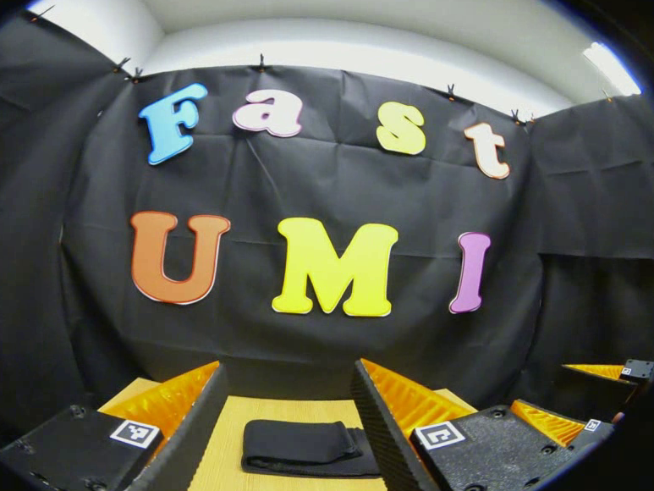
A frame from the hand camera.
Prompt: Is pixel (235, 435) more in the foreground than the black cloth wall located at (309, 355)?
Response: Yes

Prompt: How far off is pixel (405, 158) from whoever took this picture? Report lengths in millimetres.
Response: Approximately 852 millimetres

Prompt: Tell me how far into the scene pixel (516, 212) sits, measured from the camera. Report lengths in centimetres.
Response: Approximately 82.1 centimetres

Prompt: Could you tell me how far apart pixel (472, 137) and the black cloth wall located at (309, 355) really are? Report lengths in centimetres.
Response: Approximately 105.8 centimetres

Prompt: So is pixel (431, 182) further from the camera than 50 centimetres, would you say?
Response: Yes

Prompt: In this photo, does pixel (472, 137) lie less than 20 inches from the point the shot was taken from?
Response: No

